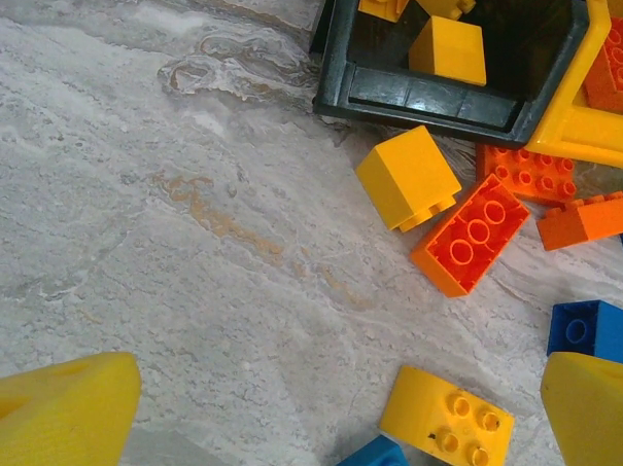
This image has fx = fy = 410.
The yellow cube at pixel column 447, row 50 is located 19.1cm from the end effector's fingertips.
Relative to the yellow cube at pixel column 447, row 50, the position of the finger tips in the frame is lower.
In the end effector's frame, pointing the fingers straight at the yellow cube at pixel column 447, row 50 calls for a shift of 5.8cm to the right and 6.2cm up.
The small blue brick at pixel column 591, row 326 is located 17.6cm from the end effector's fingertips.
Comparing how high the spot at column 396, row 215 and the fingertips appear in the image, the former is higher.
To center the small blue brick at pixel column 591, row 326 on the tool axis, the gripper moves 13.1cm to the right and 6.6cm down.
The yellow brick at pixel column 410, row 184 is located 12.0cm from the end effector's fingertips.
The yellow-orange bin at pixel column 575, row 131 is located 20.3cm from the end effector's fingertips.
